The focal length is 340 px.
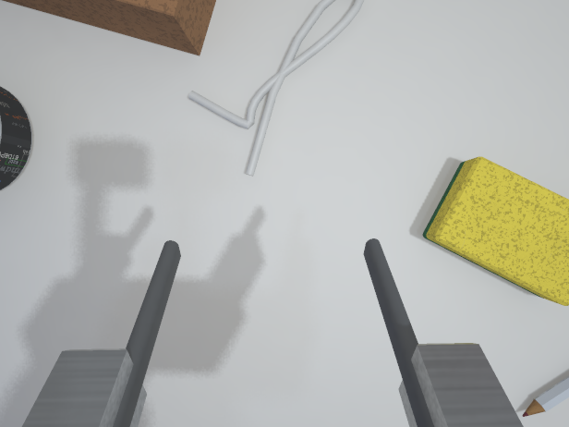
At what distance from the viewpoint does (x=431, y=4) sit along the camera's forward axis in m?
0.241

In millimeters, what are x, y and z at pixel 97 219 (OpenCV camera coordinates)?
(-139, 5, 254)

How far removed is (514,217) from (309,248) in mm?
130

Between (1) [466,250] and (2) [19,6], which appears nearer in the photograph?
(1) [466,250]

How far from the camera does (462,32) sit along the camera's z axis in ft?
0.788

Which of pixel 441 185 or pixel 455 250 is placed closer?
pixel 455 250

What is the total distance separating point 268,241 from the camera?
248mm

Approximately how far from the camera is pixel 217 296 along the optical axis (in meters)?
0.250

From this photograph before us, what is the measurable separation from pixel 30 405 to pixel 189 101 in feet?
0.845

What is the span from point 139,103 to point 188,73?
0.142 ft

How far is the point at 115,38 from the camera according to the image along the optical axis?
0.253m

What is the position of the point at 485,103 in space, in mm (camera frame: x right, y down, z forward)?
(139, -76, 240)

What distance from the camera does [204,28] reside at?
243 millimetres

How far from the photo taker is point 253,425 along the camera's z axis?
249mm

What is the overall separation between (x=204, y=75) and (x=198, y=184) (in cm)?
7.9

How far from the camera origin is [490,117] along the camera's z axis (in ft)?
0.786

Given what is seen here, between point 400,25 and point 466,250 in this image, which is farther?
point 400,25

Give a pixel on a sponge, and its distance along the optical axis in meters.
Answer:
[509, 228], 0.214 meters
